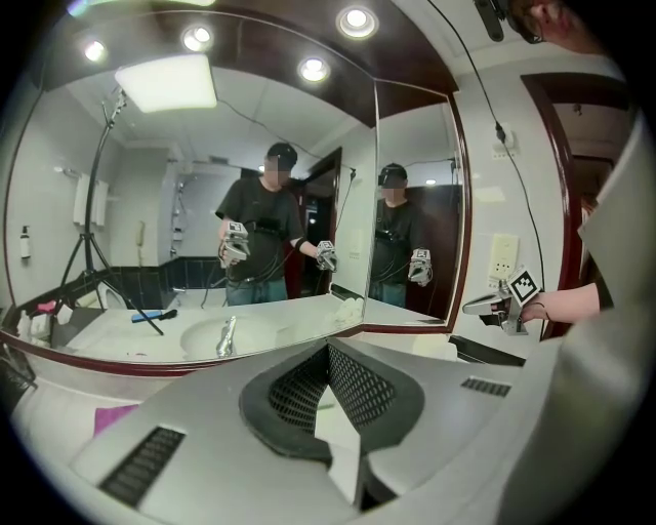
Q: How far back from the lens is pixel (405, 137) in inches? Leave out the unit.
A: 26.8
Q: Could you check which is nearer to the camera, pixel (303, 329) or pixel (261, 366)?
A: pixel (261, 366)
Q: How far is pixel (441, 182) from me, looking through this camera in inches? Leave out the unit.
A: 23.5
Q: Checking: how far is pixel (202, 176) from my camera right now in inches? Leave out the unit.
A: 64.1
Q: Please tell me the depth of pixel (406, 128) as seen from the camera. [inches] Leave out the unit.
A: 25.9
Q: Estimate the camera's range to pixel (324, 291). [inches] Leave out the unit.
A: 50.9
